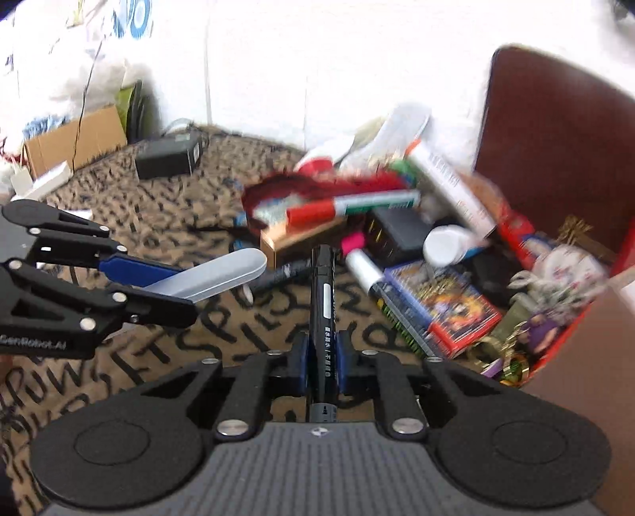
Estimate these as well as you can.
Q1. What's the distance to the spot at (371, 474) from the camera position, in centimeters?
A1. 4.3 centimeters

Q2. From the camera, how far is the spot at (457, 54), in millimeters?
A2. 277 millimeters

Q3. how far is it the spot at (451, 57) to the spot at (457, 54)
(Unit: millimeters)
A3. 9 millimeters

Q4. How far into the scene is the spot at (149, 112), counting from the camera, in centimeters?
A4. 73.3 centimeters

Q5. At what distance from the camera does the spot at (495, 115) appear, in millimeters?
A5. 284 millimeters

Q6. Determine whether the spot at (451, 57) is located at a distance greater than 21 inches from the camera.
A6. no

